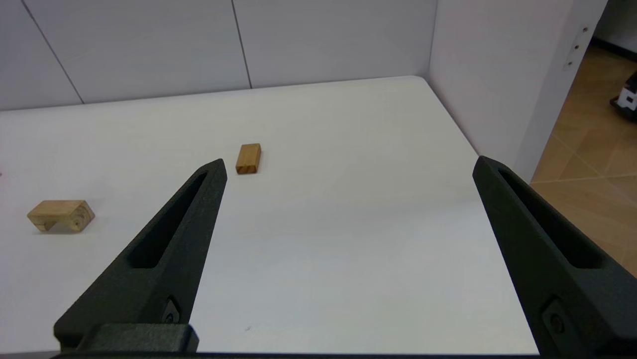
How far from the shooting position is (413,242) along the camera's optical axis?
1.101 feet

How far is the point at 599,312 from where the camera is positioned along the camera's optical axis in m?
0.065

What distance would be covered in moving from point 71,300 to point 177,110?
1.391ft

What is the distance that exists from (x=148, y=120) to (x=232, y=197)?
0.331m

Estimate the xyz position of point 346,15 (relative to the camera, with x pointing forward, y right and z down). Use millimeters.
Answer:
(601, 52, -314)

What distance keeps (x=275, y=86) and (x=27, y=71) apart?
0.509 metres

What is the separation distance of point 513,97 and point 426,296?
9.69 inches

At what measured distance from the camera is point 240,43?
24.85 inches

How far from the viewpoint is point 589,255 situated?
8.0cm

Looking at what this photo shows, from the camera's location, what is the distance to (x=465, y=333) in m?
0.258

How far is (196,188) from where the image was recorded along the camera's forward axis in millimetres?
106

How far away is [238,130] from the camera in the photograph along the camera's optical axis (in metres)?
0.555

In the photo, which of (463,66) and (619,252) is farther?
(619,252)

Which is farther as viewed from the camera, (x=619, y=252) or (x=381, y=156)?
(x=619, y=252)

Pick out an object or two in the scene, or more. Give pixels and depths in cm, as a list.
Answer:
- rectangular plank [248, 158]: 46.0 cm

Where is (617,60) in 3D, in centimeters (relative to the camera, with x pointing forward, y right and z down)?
(227.2, 212.2, -86.1)

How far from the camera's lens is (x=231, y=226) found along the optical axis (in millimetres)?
377

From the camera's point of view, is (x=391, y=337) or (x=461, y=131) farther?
(x=461, y=131)
